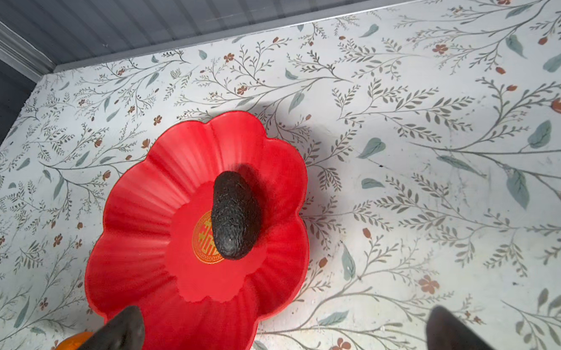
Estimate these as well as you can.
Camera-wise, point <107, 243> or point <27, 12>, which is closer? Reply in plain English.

The closer one is point <107, 243>.

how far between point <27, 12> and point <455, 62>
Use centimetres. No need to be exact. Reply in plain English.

Best guess: 75cm.

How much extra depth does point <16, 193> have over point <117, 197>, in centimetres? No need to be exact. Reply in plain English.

Around 15cm, I think.

